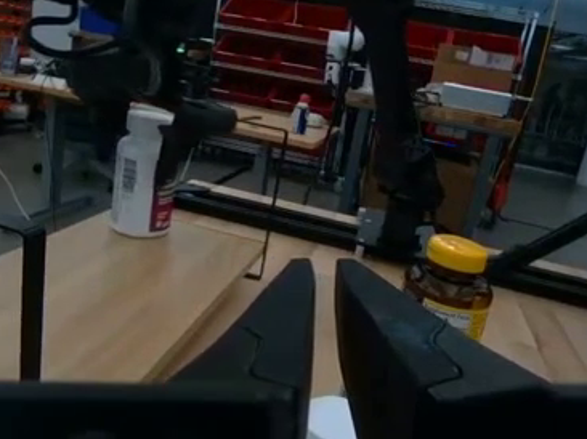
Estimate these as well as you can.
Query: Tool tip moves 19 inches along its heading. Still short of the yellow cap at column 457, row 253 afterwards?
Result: no
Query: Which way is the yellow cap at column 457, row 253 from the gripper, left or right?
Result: right
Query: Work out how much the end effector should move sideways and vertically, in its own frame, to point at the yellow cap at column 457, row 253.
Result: right: 4.9 inches, then down: 5.0 inches
